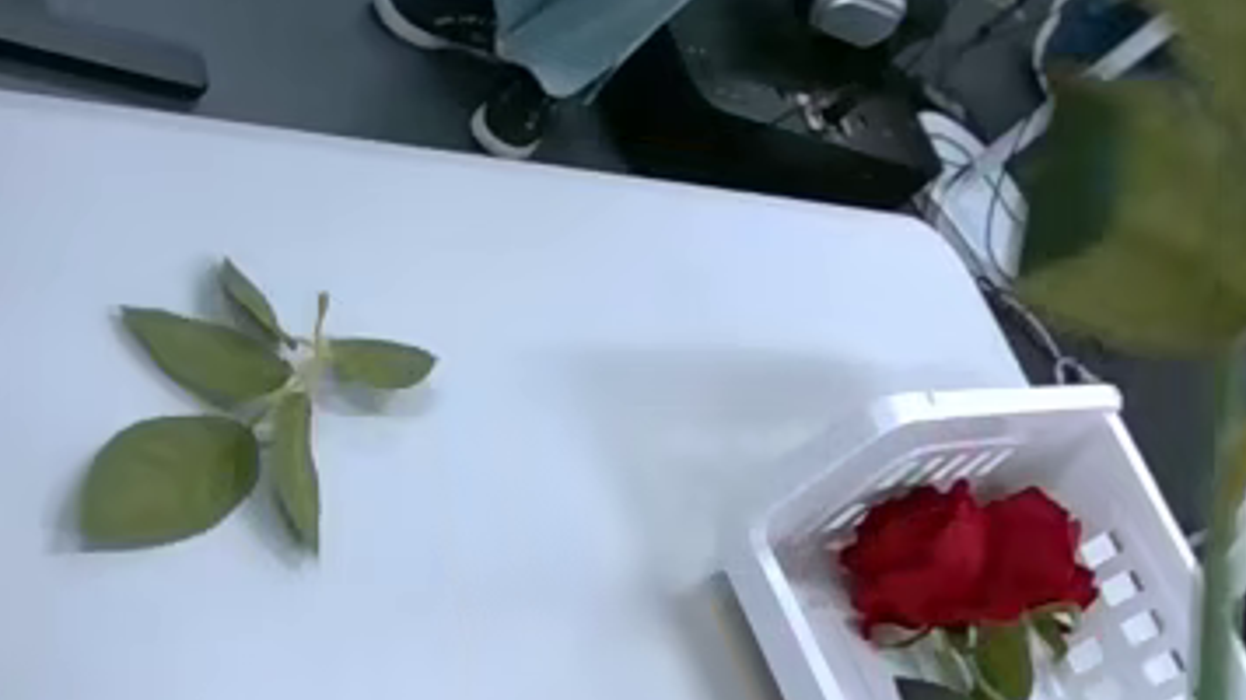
how wide is the white-green leaf at 148,481, more than 8 centimeters? True or false? false
Tell me how far into the scene the white-green leaf at 148,481 sits, measured from the camera. No need to be exact. Use a full sentence. The photo places the white-green leaf at 148,481 at a depth of 45 centimeters.
How far does the camera sit from the red flower at 918,561? No need to be exact. Use a full sentence. Measured from the camera, the red flower at 918,561 is 66 centimeters away.
